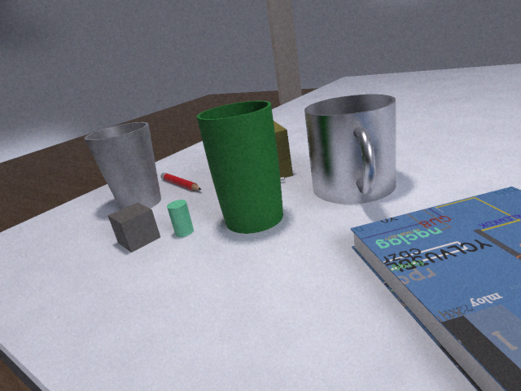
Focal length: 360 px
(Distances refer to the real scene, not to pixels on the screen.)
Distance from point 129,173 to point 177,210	9.4 cm
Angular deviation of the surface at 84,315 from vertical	90 degrees
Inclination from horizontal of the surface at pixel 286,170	90 degrees
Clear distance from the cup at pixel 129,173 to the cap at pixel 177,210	7.4 cm
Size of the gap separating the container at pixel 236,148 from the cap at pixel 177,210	2.9 cm
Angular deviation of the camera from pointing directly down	66 degrees
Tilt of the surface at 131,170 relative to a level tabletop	83 degrees
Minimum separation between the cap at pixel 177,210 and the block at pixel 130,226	1.4 cm
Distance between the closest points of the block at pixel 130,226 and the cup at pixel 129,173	4.5 cm
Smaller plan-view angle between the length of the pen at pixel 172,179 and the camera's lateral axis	48 degrees
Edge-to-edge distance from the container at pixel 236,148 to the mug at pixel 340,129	3.9 cm
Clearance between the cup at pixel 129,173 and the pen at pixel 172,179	2.8 cm
